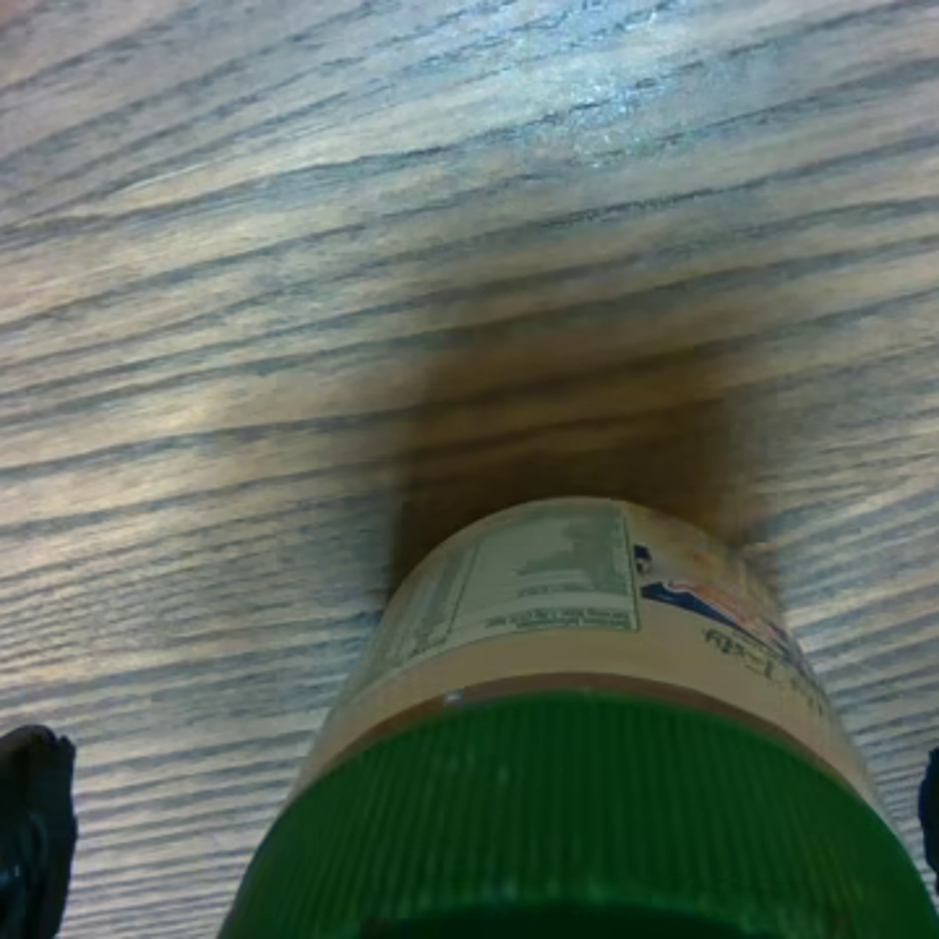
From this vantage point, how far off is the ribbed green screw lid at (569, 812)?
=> 62 mm
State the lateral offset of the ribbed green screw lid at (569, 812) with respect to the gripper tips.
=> right 4 mm
